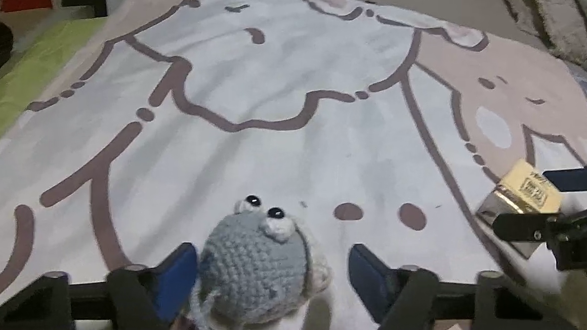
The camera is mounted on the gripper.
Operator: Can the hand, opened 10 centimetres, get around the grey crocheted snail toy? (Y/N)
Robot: Y
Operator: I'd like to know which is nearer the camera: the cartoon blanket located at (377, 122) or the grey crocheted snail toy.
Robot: the grey crocheted snail toy
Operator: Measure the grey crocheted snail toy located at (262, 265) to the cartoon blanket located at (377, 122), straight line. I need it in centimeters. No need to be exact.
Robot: 20 centimetres
